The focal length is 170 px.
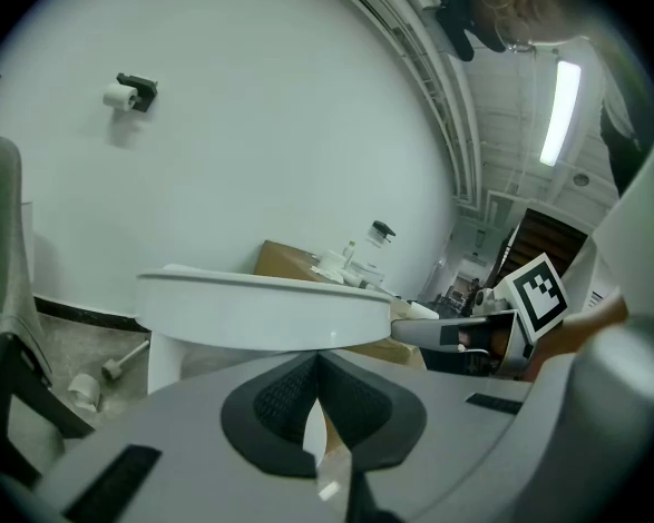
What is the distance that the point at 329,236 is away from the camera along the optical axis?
1127 millimetres

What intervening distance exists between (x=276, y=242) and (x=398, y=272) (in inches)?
67.29

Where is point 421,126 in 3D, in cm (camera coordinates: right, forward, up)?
(99.0, 135.9, 138.3)

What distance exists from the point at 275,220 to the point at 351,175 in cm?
59.7

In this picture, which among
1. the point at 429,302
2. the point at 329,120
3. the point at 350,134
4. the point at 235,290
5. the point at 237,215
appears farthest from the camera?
the point at 429,302

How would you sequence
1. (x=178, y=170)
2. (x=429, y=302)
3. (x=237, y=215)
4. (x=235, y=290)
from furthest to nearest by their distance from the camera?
(x=429, y=302) → (x=237, y=215) → (x=178, y=170) → (x=235, y=290)

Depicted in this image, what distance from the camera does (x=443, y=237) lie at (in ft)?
9.861

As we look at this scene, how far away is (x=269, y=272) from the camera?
0.722 metres

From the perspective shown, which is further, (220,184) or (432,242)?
(432,242)

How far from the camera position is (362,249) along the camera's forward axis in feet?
4.670

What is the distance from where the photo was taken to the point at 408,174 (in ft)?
4.820

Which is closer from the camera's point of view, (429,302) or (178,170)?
(178,170)

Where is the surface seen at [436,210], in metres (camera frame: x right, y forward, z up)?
(1.622, 2.249, 0.753)

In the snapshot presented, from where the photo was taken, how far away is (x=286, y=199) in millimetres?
843

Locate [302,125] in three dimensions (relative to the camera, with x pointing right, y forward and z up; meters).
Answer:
(-0.114, 0.730, 0.706)

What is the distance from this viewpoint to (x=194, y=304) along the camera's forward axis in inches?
3.46

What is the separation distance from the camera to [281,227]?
2.896 feet

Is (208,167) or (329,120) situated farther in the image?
(329,120)

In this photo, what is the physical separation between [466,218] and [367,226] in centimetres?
350.3

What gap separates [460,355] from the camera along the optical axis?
0.458 ft

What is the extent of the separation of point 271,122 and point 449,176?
280.4 cm

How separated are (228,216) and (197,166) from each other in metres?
0.258

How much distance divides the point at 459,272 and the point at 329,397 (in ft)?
18.991
